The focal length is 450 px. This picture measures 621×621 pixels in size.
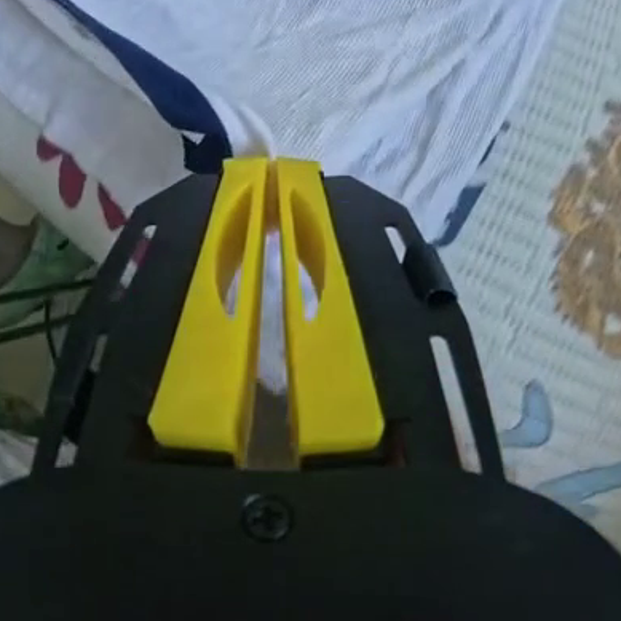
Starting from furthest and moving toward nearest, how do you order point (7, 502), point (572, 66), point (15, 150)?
point (15, 150), point (572, 66), point (7, 502)

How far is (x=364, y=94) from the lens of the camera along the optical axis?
0.223m

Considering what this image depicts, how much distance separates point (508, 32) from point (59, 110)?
0.300m

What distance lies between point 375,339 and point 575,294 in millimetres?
197

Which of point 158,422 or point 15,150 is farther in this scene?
point 15,150

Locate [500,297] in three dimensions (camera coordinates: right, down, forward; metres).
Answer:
(0.100, -0.003, 0.231)

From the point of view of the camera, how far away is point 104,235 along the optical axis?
283 mm

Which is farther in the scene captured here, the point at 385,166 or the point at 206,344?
the point at 385,166

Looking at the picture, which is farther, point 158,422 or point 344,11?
point 344,11

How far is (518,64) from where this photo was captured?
0.684ft

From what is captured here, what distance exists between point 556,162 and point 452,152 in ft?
0.192

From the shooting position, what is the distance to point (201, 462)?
6.7cm

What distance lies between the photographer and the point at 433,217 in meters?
0.230

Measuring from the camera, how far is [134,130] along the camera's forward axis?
0.826ft

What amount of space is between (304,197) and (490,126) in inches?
6.58

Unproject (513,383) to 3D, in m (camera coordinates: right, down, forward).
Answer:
(0.108, 0.044, 0.235)

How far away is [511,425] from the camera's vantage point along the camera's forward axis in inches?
9.34

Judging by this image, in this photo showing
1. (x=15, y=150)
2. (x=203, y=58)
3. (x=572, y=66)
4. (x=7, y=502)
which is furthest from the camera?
(x=15, y=150)

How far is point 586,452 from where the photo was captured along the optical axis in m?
0.235

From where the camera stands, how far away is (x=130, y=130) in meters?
0.253

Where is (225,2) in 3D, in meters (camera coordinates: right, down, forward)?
(-0.051, -0.186, 0.226)

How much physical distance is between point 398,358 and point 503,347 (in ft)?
0.595

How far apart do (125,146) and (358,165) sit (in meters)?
0.149
